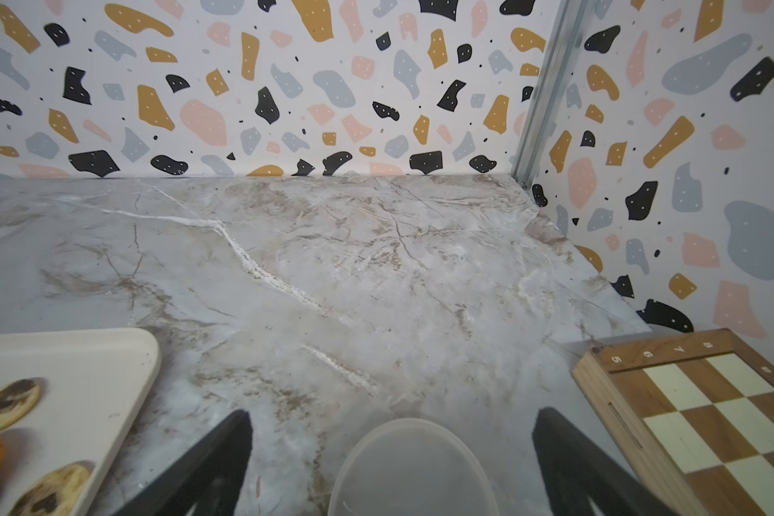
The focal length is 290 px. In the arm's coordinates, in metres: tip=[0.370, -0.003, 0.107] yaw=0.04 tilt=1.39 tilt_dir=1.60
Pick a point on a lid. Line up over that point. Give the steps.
Lid: at (410, 473)
Where the gripper would land: (386, 515)
Offset right in the picture ≈ 0.013 m
Offset up in the picture ≈ 0.018 m
Picture right, in the arm's axes = (cos(yaw), sin(yaw)) = (cos(0.04), sin(0.04)) = (0.999, 0.040)
Picture up, in the arm's axes = (-sin(yaw), cos(yaw)) = (-0.040, 0.999)
Move = offset right × picture right + offset up × picture up = 0.013 × (0.999, 0.040) + 0.018 × (-0.040, 0.999) = (0.012, 0.019) m
Goal = tip + move = (0.370, -0.003) + (0.012, 0.019) = (0.382, 0.016) m
Length of the move = √(0.012² + 0.019²) = 0.022 m
Lined up before moving (within 0.02 m)? 0.022 ≥ 0.02, so no
